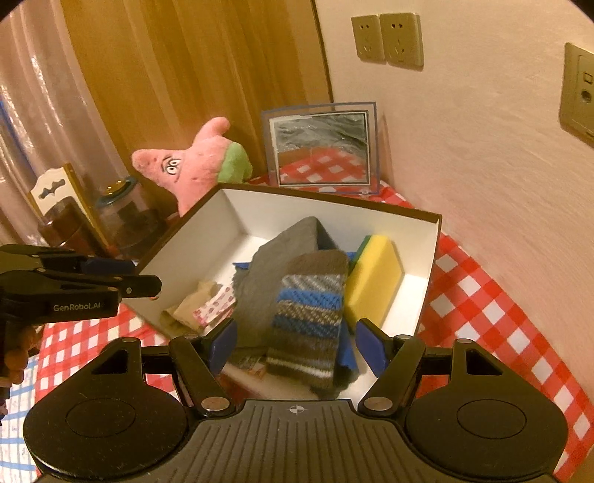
Measured end to end, the striped knit sock @ (x=306, y=322) is approximately 5.4 inches.
In this photo, of the pink plush toy @ (x=213, y=160) and the sponge @ (x=374, y=281), the one closer to the camera is the sponge.
Taking depth into account, the pink plush toy @ (x=213, y=160) and the striped knit sock @ (x=306, y=322) are 13.8 inches apart.
